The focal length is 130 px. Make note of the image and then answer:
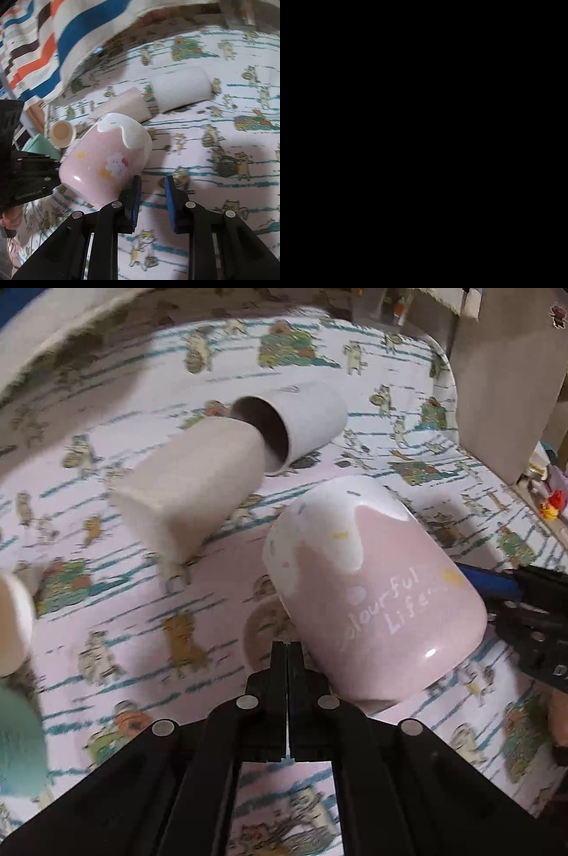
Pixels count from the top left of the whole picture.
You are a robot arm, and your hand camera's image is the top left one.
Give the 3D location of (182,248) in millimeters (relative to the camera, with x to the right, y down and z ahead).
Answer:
(36, 98, 85)

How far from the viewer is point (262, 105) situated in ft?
0.63

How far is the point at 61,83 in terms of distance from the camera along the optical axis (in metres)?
0.35

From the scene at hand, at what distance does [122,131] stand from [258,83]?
305 mm

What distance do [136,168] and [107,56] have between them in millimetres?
459

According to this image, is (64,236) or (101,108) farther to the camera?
(101,108)

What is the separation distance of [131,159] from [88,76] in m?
0.39

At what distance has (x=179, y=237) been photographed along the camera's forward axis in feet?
0.31

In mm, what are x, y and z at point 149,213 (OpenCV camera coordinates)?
(8, 79, 126)

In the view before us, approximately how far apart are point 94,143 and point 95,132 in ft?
0.06

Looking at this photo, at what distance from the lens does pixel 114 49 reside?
1.361 ft

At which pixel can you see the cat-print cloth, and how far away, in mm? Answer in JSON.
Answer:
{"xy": [238, 133], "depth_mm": 156}

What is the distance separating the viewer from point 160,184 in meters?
0.15

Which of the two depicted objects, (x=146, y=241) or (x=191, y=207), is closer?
(x=191, y=207)

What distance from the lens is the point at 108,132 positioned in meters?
0.13

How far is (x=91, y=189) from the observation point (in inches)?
3.92

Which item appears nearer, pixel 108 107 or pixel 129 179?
pixel 129 179

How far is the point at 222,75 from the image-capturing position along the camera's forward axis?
0.23 metres
